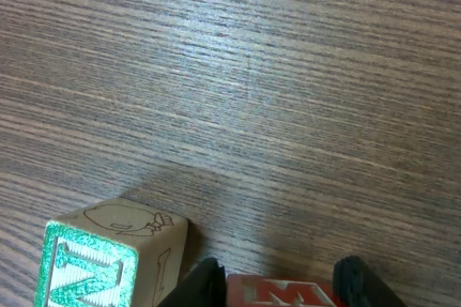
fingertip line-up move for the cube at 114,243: left 44 mm / up 10 mm
